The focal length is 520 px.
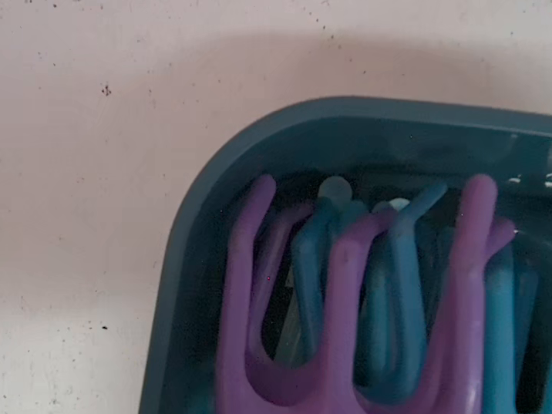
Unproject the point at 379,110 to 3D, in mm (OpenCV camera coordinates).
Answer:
(28, -24, 145)

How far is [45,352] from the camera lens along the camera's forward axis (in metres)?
0.204

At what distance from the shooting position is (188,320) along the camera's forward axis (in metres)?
0.146

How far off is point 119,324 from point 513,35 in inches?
7.42

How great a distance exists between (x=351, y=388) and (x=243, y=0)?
0.155 m

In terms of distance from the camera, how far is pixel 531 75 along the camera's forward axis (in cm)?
21.0

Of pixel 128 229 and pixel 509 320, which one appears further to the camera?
pixel 128 229

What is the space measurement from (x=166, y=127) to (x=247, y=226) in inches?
3.30

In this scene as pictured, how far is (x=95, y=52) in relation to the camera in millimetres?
223

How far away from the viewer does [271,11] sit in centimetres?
22.1

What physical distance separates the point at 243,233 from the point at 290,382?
43 millimetres

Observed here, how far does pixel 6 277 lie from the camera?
21.0 centimetres

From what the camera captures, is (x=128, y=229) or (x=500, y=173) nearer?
(x=500, y=173)

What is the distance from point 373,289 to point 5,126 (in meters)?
0.169

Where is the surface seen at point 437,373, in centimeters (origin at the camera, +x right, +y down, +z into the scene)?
(4.2, 4.1, 13.4)

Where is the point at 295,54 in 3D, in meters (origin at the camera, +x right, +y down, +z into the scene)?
(0.007, -0.057, 0.217)

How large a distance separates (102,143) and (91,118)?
0.038ft

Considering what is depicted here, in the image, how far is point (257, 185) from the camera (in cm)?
15.8

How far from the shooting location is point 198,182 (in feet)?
0.472

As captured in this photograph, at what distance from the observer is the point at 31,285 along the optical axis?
0.209 meters

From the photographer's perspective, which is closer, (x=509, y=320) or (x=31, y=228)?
(x=509, y=320)
